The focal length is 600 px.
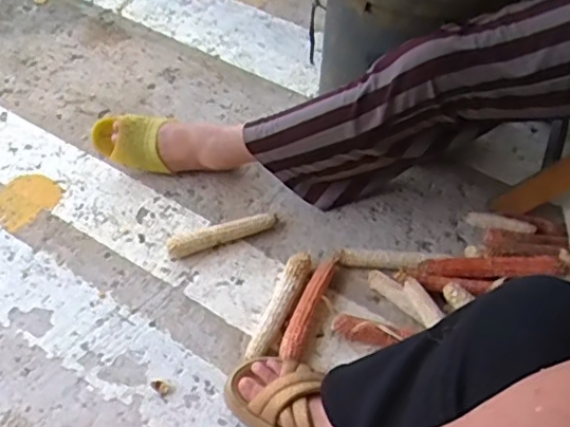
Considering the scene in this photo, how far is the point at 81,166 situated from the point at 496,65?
71.9cm

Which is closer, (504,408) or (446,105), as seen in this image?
(504,408)

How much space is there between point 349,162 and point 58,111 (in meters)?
0.614

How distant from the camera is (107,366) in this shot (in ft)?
2.729

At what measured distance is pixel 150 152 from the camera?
3.463ft

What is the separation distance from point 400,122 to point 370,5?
0.196 m

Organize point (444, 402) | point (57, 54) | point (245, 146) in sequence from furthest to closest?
point (57, 54) → point (245, 146) → point (444, 402)

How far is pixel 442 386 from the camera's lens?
1.477 ft

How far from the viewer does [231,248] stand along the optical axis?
0.981 metres

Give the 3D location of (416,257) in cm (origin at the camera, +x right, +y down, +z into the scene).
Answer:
(20.5, 6.9, 94.7)

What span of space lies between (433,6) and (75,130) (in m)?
0.697

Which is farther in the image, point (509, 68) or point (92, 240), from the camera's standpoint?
point (92, 240)

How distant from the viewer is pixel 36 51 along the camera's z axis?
1307mm

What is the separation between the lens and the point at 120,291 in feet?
2.997

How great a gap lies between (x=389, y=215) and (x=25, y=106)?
75.6 cm

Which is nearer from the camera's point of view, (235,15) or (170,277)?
(170,277)

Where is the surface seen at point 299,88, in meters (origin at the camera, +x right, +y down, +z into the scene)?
(0.031, -0.268, 1.283)

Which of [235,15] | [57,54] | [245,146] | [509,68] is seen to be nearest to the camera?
[509,68]

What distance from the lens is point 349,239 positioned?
101.0cm

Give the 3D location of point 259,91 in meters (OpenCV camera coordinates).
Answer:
(-0.054, -0.258, 1.265)

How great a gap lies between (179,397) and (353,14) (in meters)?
0.641

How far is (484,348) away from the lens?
0.401 meters

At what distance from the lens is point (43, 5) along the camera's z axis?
4.798ft
